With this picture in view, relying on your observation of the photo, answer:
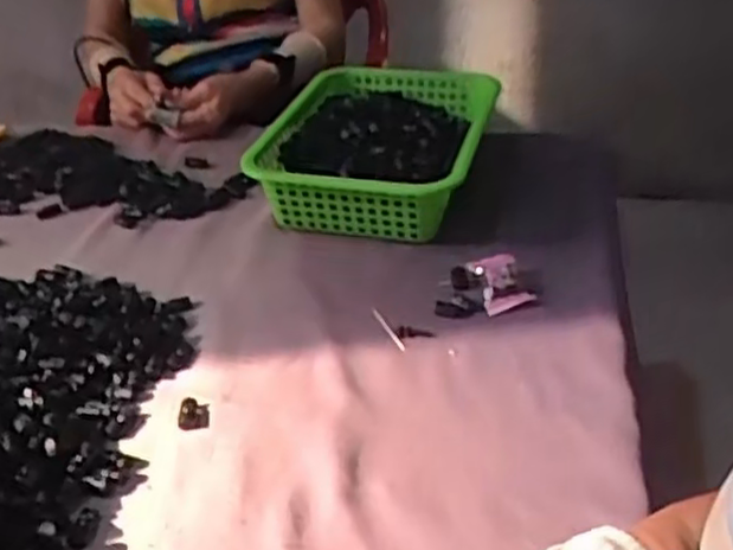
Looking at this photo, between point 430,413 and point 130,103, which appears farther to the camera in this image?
point 130,103

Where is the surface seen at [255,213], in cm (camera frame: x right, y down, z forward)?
(-11.7, -6.4, 86.8)

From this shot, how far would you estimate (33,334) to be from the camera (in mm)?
649

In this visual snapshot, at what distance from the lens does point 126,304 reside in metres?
0.704

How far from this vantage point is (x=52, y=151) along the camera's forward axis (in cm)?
96.7

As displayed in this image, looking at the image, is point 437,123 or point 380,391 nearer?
point 380,391

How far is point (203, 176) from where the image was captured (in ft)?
3.197

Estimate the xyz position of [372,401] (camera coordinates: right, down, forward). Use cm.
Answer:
(0.4, 9.6, 63.0)

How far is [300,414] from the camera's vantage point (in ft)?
2.046

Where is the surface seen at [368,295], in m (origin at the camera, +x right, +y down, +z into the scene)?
(0.002, 0.019, 0.743)

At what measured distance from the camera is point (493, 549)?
0.527 metres

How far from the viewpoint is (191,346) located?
2.266 feet

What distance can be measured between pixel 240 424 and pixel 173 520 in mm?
96

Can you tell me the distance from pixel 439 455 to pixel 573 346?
15.9 centimetres

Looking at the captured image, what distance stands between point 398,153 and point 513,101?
1132mm

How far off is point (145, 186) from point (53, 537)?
483mm

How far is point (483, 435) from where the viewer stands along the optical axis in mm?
599

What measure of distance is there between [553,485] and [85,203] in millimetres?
606

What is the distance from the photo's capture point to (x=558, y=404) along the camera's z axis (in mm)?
615

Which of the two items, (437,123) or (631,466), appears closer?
(631,466)

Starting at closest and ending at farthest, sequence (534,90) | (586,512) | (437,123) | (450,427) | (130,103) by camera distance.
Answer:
1. (586,512)
2. (450,427)
3. (437,123)
4. (130,103)
5. (534,90)

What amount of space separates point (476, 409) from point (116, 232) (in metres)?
0.436

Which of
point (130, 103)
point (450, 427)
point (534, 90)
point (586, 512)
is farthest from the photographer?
point (534, 90)
